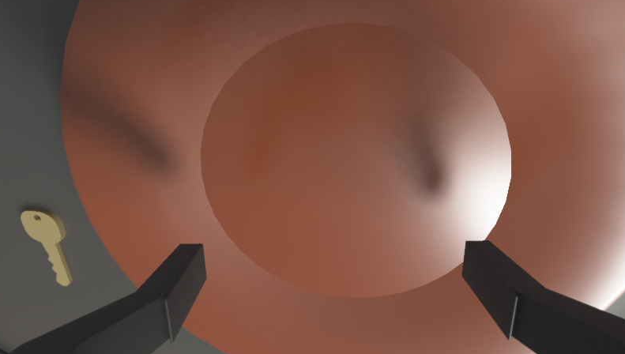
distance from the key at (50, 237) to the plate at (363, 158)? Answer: 17.1 centimeters.
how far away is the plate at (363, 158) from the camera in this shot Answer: 14.3 centimeters.
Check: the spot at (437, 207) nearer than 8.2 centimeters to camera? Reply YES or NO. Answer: NO.
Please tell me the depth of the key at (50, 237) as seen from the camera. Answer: 19.0 centimeters.
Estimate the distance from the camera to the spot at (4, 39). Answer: 14.5 centimeters.
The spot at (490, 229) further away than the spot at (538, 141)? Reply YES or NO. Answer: YES.
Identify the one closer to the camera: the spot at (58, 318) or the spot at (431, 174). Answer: The spot at (431, 174).
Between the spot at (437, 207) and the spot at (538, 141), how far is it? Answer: 4.4 centimeters.
